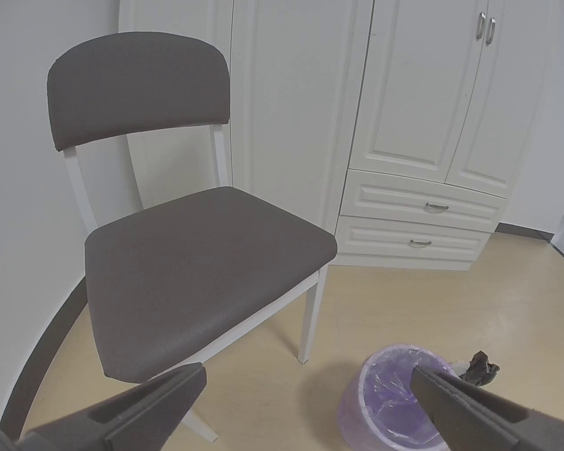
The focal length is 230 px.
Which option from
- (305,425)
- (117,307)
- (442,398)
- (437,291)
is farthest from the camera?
(437,291)

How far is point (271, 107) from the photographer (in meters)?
0.69

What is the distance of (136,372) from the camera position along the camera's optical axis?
180 mm

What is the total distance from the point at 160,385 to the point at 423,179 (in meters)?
0.93

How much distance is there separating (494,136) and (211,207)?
1.02 m

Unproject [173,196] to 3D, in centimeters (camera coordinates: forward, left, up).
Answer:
(85.4, 41.9, 11.8)

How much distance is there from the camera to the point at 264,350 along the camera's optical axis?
0.64 m

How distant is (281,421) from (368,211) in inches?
29.91

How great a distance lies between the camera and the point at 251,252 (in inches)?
13.82

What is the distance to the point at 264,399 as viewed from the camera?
50.2cm

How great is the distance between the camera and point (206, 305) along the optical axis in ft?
0.84

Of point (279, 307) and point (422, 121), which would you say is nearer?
point (279, 307)

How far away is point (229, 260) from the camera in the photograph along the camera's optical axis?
33.1 centimetres

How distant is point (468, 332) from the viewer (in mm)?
654

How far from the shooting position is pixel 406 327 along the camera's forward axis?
701 mm

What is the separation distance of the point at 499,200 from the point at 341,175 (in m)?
0.76

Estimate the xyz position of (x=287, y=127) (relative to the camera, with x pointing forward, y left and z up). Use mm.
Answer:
(718, -13, 317)

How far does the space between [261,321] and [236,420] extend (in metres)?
0.37

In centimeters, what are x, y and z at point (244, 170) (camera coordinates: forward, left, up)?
(79.9, 13.2, 19.5)

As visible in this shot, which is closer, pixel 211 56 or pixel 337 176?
pixel 211 56

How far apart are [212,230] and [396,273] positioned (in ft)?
2.92

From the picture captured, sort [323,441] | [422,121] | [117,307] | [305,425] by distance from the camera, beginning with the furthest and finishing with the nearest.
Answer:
[422,121] → [305,425] → [323,441] → [117,307]

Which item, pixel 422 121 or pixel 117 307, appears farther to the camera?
pixel 422 121
